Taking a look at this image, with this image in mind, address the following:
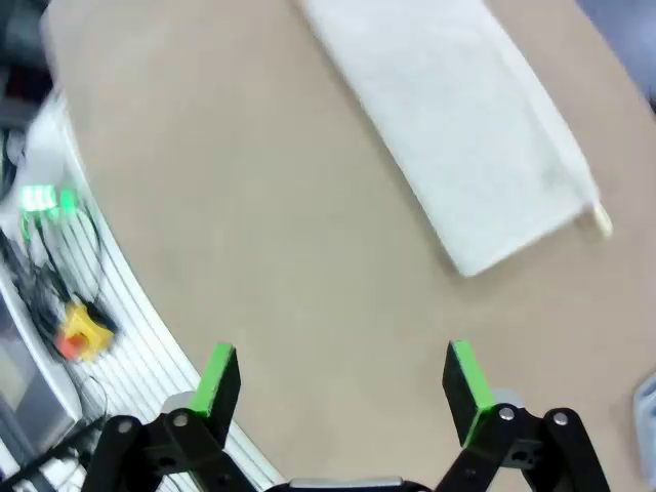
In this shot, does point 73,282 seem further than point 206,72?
Yes

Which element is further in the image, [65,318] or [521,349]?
[65,318]

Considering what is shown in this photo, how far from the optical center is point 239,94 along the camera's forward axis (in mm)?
353

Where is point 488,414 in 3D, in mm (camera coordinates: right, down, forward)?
(46, 46, 93)

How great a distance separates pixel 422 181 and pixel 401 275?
88 mm

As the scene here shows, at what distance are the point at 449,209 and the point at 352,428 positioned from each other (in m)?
0.24

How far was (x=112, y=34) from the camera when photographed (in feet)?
1.24

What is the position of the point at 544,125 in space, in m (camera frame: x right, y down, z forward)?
(0.208, -0.124, 0.303)

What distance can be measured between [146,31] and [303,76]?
232 millimetres

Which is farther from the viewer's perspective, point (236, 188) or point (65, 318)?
point (65, 318)

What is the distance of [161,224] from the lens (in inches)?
15.01

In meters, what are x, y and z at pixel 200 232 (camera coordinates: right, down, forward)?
(-0.135, -0.022, 0.373)

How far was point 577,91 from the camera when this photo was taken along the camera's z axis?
293 mm

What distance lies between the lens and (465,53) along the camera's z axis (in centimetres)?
31.1

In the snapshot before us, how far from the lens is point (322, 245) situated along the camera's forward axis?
1.152 feet

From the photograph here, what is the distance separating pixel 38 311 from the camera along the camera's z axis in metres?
0.59

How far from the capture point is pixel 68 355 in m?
0.48

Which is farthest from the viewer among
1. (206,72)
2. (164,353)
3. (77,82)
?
(164,353)

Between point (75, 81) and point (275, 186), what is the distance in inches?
13.85

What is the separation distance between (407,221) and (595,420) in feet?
1.03

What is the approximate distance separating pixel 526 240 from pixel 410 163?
0.432 feet

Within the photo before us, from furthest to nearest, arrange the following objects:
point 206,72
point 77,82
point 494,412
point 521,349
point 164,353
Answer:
point 164,353, point 77,82, point 206,72, point 521,349, point 494,412

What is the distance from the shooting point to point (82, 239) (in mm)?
573
